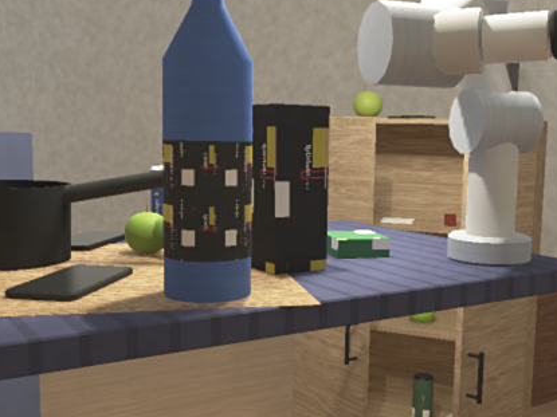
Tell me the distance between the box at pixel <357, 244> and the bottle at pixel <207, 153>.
approximately 34.5 centimeters
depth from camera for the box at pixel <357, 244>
approximately 97.6 centimeters
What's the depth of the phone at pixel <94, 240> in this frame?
approximately 105.3 centimeters
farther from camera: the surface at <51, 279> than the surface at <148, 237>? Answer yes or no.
no
